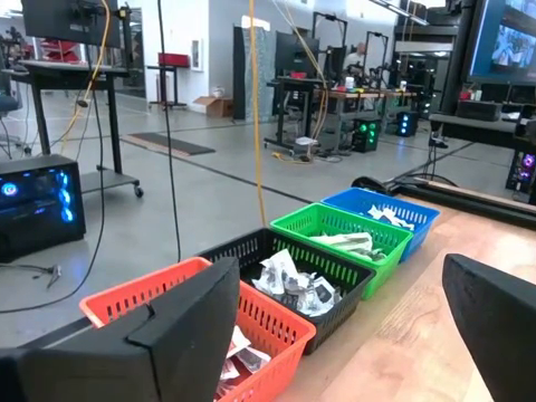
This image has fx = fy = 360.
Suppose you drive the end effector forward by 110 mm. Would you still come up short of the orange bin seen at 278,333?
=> yes
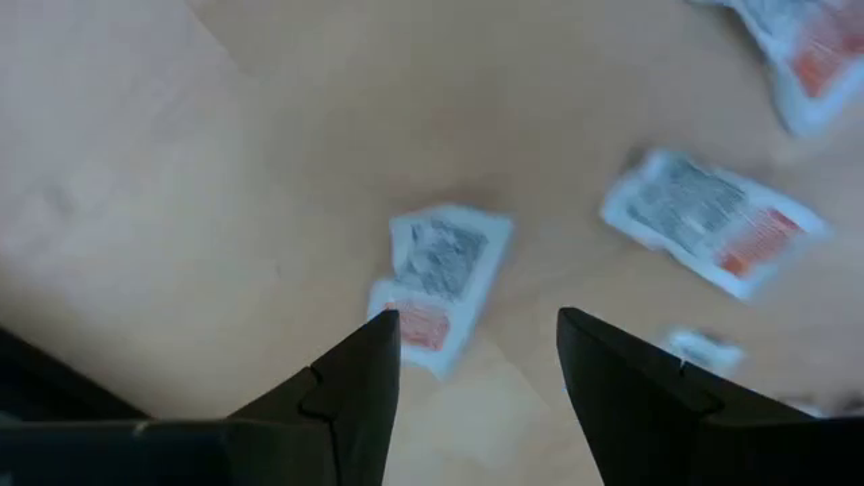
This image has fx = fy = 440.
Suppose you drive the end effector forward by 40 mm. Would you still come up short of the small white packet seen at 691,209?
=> no
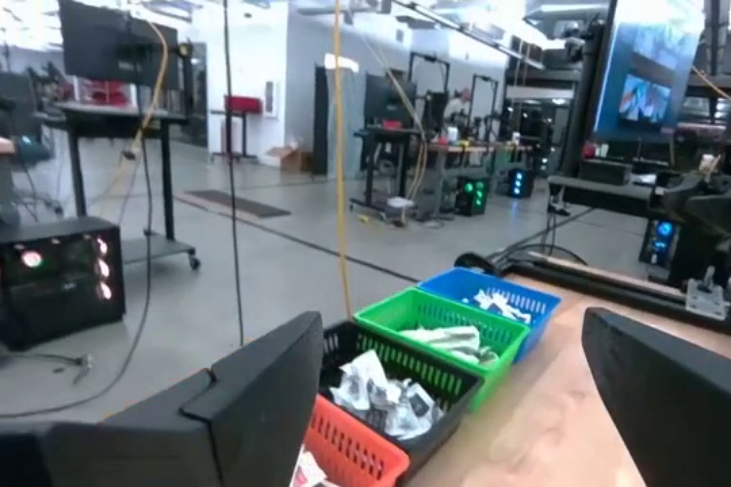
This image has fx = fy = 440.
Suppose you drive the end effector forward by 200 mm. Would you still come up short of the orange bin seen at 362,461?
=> no
